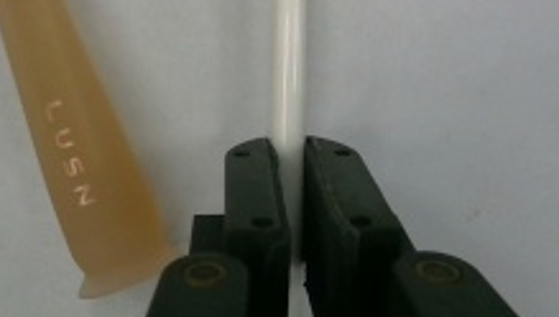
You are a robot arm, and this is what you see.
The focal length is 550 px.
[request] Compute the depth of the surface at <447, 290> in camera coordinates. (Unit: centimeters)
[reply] 6.7
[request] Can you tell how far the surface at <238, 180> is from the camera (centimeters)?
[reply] 8.4
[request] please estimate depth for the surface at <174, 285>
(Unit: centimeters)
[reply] 6.7
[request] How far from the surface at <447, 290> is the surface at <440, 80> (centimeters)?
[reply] 5.9
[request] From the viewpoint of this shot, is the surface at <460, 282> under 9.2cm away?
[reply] Yes.
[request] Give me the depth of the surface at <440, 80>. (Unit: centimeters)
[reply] 11.5
